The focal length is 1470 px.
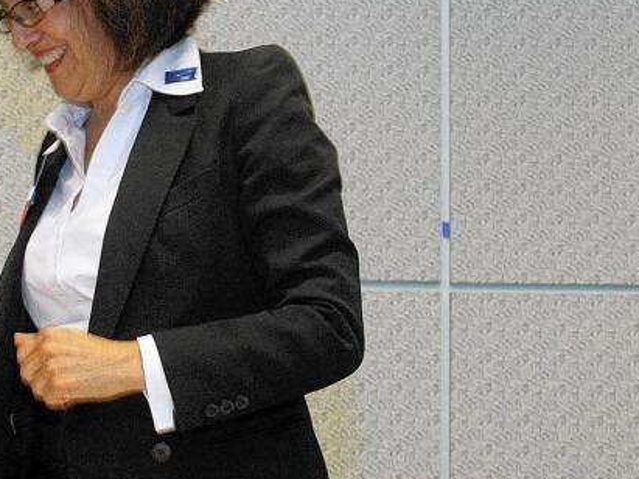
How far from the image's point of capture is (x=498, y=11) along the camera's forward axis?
3.31m

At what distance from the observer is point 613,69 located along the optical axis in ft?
10.8

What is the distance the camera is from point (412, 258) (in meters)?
3.28

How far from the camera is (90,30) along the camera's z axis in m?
1.92

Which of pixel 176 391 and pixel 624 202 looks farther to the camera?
pixel 624 202

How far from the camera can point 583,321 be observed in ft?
10.7

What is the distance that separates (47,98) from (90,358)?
1.81m

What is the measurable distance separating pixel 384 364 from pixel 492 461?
31 cm

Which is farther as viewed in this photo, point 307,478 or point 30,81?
point 30,81

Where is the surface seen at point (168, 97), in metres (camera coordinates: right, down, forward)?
(-0.19, -0.18, 1.89)

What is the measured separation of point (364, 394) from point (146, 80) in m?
1.51

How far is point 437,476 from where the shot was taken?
322 centimetres

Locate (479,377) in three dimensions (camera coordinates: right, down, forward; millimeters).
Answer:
(352, 303, 3255)

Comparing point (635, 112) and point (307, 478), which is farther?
point (635, 112)

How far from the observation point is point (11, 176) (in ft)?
10.9

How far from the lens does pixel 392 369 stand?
3255 millimetres

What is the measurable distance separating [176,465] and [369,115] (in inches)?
65.6

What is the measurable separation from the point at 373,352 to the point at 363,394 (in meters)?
0.10

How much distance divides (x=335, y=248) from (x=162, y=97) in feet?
1.03

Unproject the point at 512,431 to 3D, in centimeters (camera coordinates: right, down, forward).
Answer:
(42, 42, 324)

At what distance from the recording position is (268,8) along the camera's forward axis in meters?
3.32
